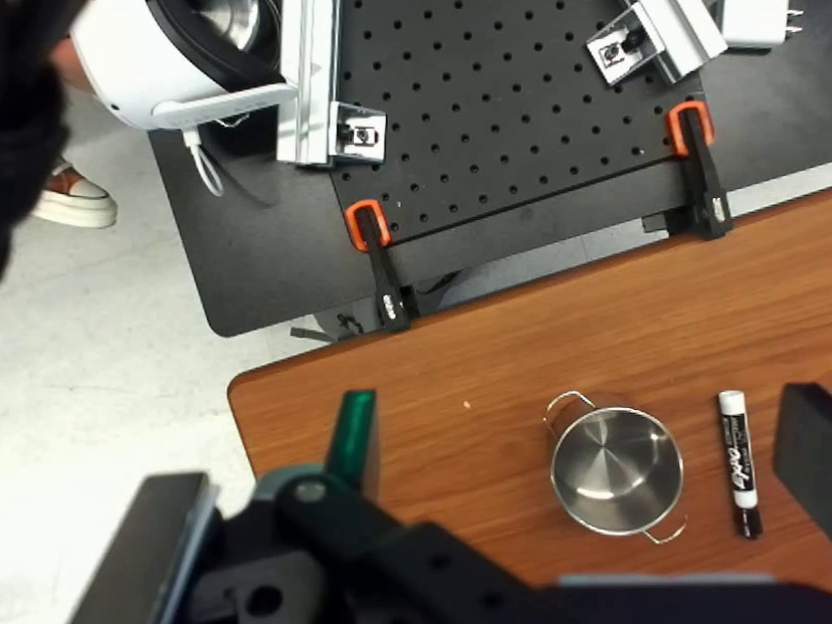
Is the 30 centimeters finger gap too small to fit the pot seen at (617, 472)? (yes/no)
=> No.
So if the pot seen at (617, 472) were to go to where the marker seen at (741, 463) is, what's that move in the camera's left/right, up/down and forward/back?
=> Right: 9.9 centimeters, up: 1.0 centimeters, back: 1.2 centimeters.
